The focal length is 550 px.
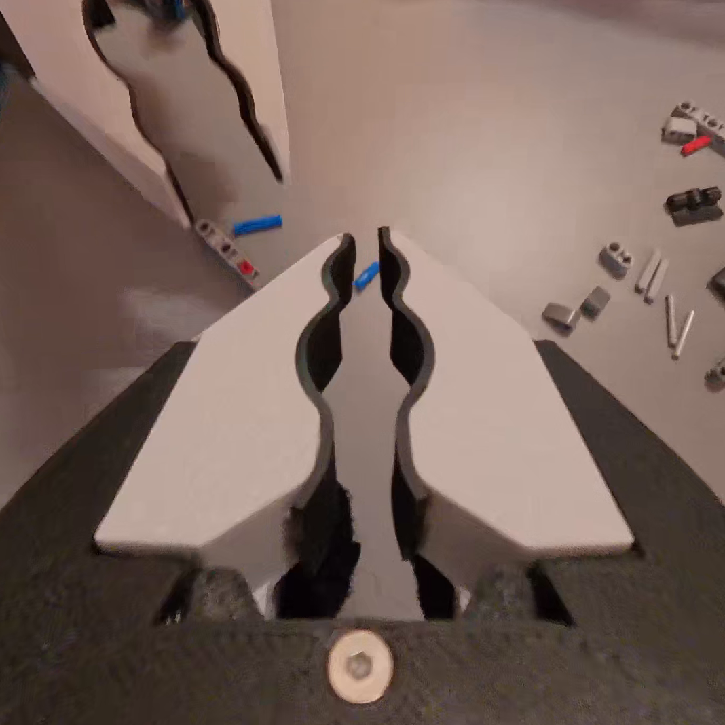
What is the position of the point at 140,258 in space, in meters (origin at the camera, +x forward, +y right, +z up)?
(0.263, -0.107, 0.054)

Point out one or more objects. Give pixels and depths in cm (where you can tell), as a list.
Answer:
- blue pin [366, 273]
- grey beam [227, 250]: 26.1 cm

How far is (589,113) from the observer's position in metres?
0.276

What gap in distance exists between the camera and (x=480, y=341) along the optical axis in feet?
0.311

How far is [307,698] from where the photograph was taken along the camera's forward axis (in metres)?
0.052

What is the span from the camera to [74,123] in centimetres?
16.3

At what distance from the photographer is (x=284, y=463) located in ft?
0.248

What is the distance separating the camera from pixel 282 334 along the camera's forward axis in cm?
9.6

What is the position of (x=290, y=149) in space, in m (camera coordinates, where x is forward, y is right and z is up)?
(0.275, -0.037, 0.116)

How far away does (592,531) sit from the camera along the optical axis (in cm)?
6.8

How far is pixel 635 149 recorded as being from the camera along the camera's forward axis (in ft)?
0.890

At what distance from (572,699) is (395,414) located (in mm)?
198
